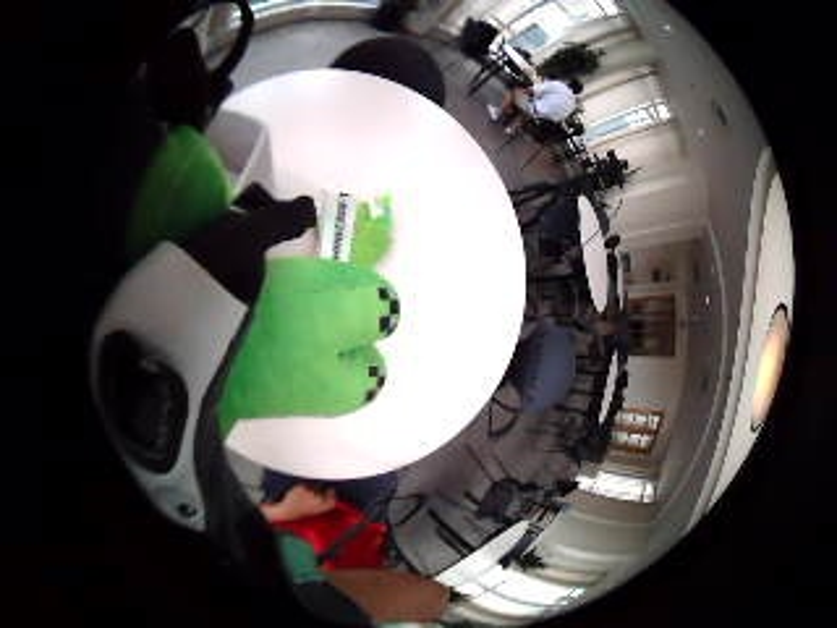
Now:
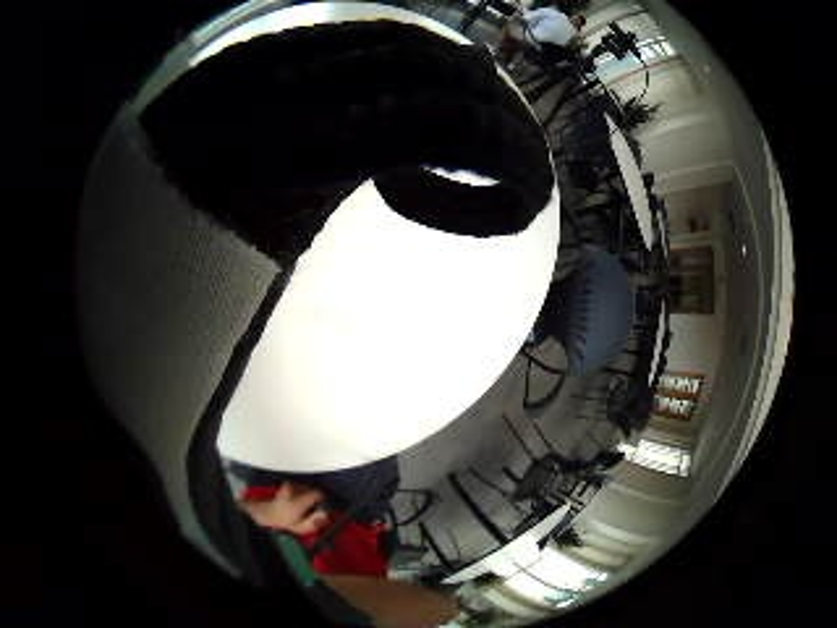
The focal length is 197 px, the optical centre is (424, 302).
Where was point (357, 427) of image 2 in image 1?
[397, 444]
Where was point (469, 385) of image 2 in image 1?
[458, 419]
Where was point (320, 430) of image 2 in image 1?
[375, 448]
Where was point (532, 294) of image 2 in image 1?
[496, 367]
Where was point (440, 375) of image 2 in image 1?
[443, 414]
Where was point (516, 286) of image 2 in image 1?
[488, 363]
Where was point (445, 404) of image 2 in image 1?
[445, 430]
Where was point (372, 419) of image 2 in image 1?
[406, 439]
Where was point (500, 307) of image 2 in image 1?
[478, 376]
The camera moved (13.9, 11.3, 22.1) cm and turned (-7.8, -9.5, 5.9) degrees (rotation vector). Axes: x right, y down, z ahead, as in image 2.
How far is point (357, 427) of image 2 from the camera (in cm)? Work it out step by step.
Match in image 1: (397, 444)
Lens distortion: too large to triangulate
Depth ~ 24.8 cm
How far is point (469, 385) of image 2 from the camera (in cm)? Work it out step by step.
Match in image 1: (458, 419)
Lens distortion: too large to triangulate
Depth ~ 30.2 cm
